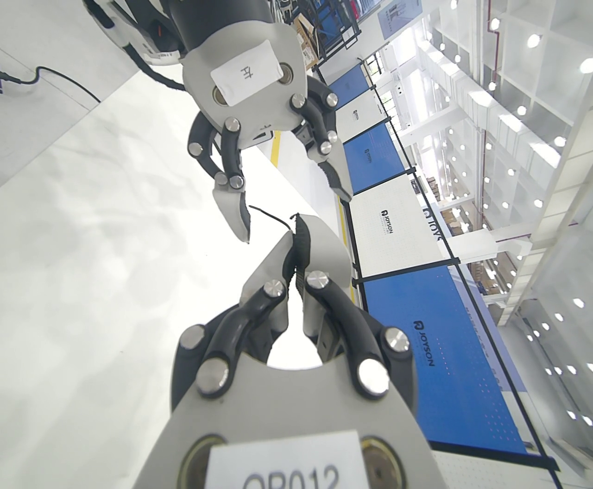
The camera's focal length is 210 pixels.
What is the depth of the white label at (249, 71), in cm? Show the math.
Physical size ≈ 3.7 cm
Endpoints: (220, 89), (275, 57)
Size in the image = sqrt((275 - 220)^2 + (89 - 57)^2) = 64 px
Distance = focal length * physical size / size in the image = 210 * 3.7 / 64 = 12.1 cm
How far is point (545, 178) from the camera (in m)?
2.81
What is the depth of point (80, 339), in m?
0.19
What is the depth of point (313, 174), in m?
2.21
